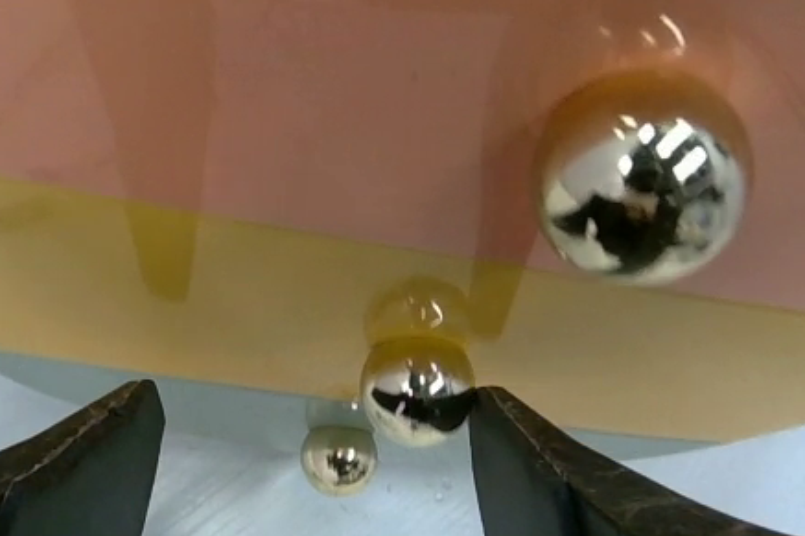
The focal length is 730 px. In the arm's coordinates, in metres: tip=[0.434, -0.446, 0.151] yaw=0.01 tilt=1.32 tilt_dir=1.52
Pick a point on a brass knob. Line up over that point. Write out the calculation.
Brass knob: at (643, 151)
Going straight down, the gripper lands at: (248, 509)
Error right in the picture ≈ 0.022 m
Error up in the picture ≈ 0.003 m
Picture right, in the arm's axes = (cos(yaw), sin(yaw)) = (cos(0.01), sin(0.01)) = (1.000, 0.010)
Picture up, in the arm's axes = (-sin(yaw), cos(yaw)) = (-0.010, 1.000)
Move = error right · picture right + error up · picture up = 0.022 · (1.000, 0.010) + 0.003 · (-0.010, 1.000) = (0.022, 0.003) m
Goal = tip + move = (0.434, -0.446) + (0.022, 0.003) = (0.456, -0.443) m
Distance to move = √(0.022² + 0.003²) = 0.022 m
Lined up to begin with (within 0.02 m)? 0.022 ≥ 0.02, so no
